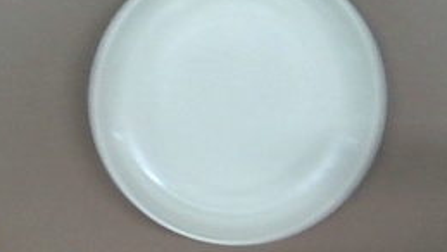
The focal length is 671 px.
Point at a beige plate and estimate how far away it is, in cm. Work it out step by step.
Location: (239, 97)
Opposite edges: (89, 100), (387, 100)
Size in the image = 387 - 89 = 298 px
True size ≈ 20.2 cm
Distance = focal length * true size / size in the image = 671 * 20.2 / 298 = 45.5 cm
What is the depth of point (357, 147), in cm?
47.0
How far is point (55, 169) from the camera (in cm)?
49.1
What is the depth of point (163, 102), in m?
0.472
